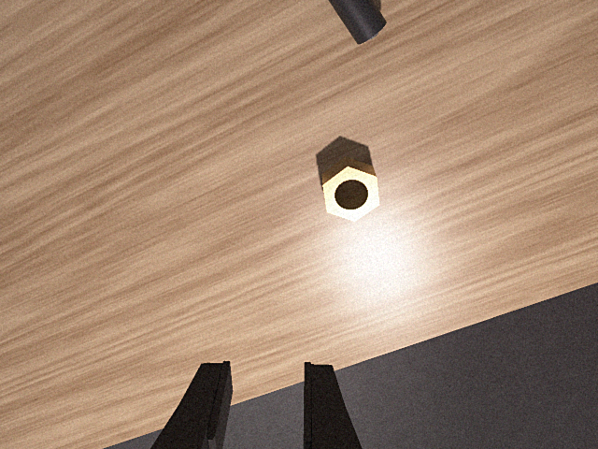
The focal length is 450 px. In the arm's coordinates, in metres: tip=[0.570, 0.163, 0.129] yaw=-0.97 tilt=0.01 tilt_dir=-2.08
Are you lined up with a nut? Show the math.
Nut: pixel (356, 202)
Going straight down, the gripper lands at: (285, 186)
Error right in the picture ≈ 0.035 m
Error up in the picture ≈ -0.005 m
Picture right, in the arm's axes = (cos(yaw), sin(yaw)) = (cos(-0.97), sin(-0.97)) = (0.565, -0.825)
Picture up, in the arm's axes = (-sin(yaw), cos(yaw)) = (0.825, 0.565)
Move = error right · picture right + error up · picture up = 0.035 · (0.565, -0.825) + (-0.005) · (0.825, 0.565) = (0.016, -0.032) m
New position = tip + move = (0.570, 0.163) + (0.016, -0.032) = (0.586, 0.131) m
Distance to move = √(0.016² + (-0.032)²) = 0.036 m
Lined up (within 0.02 m)? 0.036 ≥ 0.02, so no
